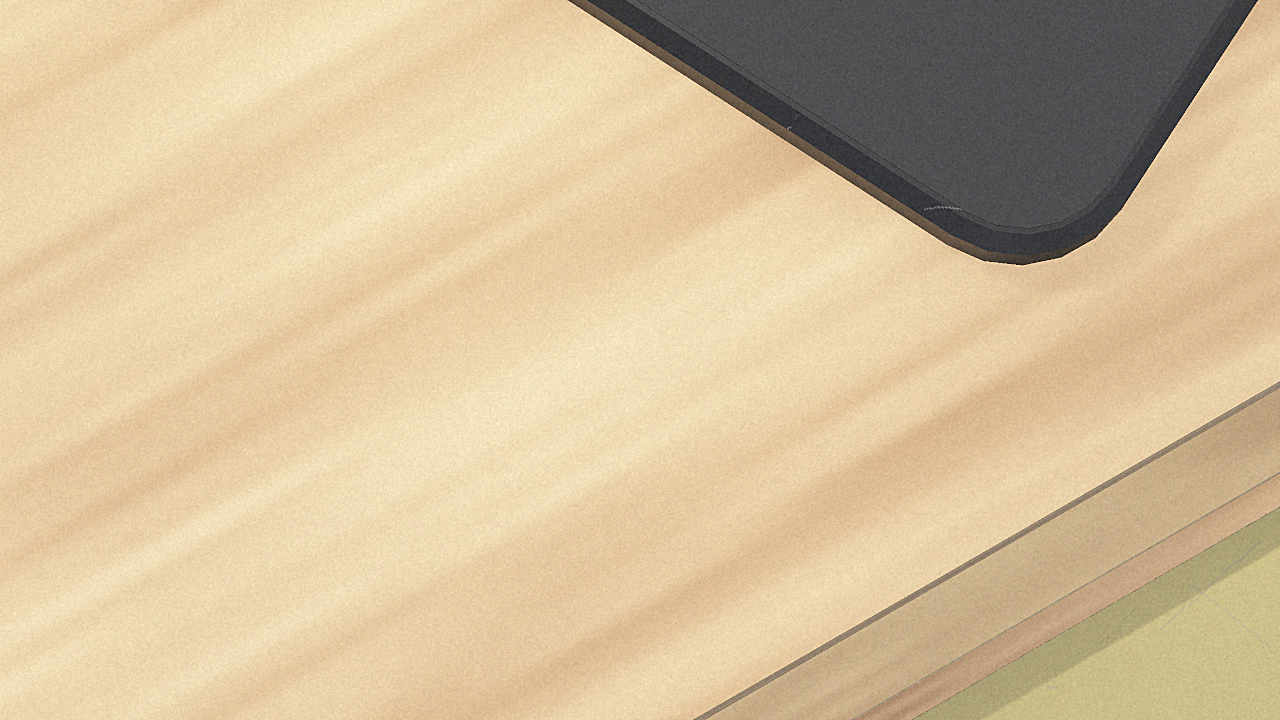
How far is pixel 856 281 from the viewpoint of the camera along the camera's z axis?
0.356 m

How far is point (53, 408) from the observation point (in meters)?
0.355

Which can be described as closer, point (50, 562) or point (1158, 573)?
point (50, 562)

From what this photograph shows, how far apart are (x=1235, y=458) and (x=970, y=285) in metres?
0.291

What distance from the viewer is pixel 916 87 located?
350 mm

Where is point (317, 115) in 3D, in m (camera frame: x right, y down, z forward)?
(-0.027, -0.021, 0.359)

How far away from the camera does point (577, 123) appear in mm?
358

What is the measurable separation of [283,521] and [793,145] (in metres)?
0.053

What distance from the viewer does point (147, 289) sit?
1.170 feet

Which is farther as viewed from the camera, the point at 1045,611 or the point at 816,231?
the point at 1045,611

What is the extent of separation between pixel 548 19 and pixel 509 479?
3.9cm

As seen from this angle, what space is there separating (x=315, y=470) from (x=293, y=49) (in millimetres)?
36

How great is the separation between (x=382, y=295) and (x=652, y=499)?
0.093ft

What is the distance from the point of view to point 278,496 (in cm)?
35.4

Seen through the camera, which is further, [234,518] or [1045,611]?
[1045,611]

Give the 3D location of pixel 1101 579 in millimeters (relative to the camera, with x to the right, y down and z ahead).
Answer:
(100, 48, 921)

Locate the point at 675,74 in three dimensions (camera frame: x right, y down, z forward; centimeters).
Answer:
(0.3, -2.4, 35.9)

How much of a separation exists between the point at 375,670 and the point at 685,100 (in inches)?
2.15

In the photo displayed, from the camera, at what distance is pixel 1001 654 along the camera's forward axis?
36.18 inches

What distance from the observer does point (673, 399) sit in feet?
1.165

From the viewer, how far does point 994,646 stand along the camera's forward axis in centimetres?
91.9
